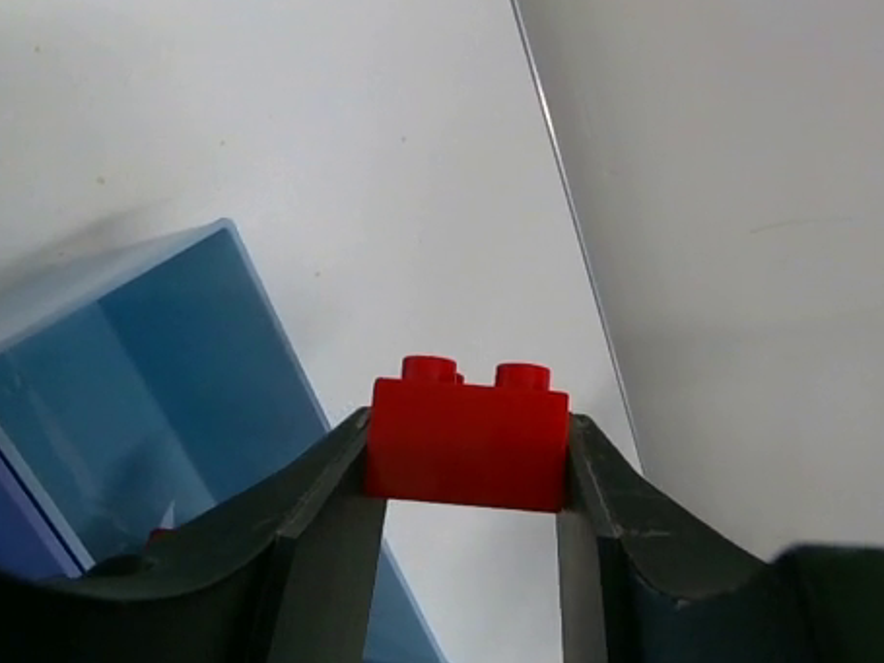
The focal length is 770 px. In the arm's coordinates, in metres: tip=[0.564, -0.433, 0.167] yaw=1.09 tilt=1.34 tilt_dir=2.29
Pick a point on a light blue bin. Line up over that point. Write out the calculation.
Light blue bin: at (162, 395)
Where the gripper would land: (74, 461)
Error right in the image ≈ 0.022 m
Error up in the image ≈ 0.023 m
Image right, in the arm's axes = (cos(yaw), sin(yaw)) = (cos(1.09), sin(1.09)) = (0.462, 0.887)
Image up, in the arm's axes = (-sin(yaw), cos(yaw)) = (-0.887, 0.462)
Move = error right × image right + error up × image up = 0.022 × (0.462, 0.887) + 0.023 × (-0.887, 0.462) = (-0.010, 0.030) m
Target = tip + move = (0.564, -0.433) + (-0.010, 0.030) = (0.554, -0.403) m
Distance to move = √((-0.010)² + 0.030²) = 0.032 m
Lined up already (within 0.02 m)? 0.032 ≥ 0.02, so no
